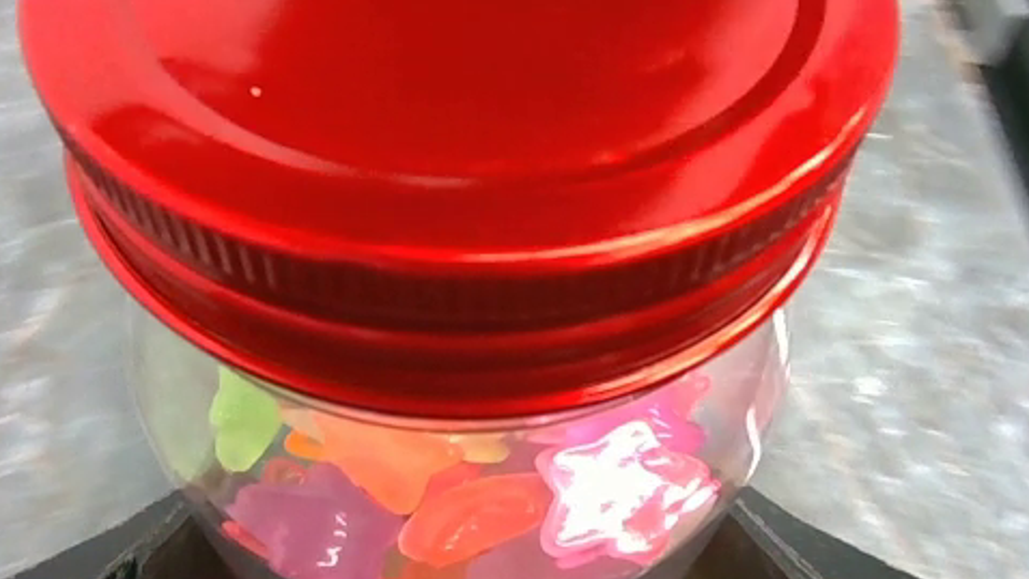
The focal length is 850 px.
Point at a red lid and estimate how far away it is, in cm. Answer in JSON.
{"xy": [455, 134], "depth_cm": 5.0}
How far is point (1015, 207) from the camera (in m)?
0.22
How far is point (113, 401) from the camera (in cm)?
19.5
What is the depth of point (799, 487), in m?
0.18
